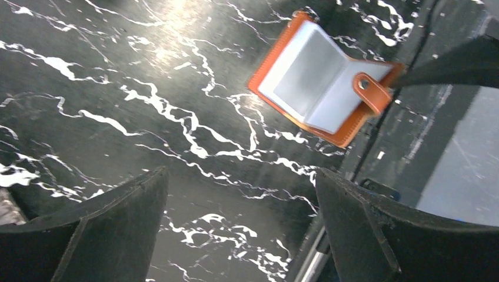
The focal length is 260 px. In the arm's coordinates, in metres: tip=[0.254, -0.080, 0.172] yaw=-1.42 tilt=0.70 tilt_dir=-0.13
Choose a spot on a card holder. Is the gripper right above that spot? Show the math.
Card holder: at (359, 82)
Going straight down, the gripper lands at: (211, 132)
Offset right in the picture: about 0.124 m
Offset up in the picture: about 0.056 m
Picture right, in the arm's axes = (cos(yaw), sin(yaw)) = (cos(-1.42), sin(-1.42)) = (0.150, -0.989)
Picture up, in the arm's axes = (-sin(yaw), cos(yaw)) = (0.989, 0.150)
Move = offset right * picture right + offset up * picture up = 0.124 * (0.150, -0.989) + 0.056 * (0.989, 0.150) = (0.074, -0.114) m
Target = tip + move = (0.254, -0.080) + (0.074, -0.114) = (0.328, -0.194) m
Distance to move = sqrt(0.074^2 + (-0.114)^2) = 0.136 m
Lined up (within 0.02 m)? 0.136 >= 0.02, so no
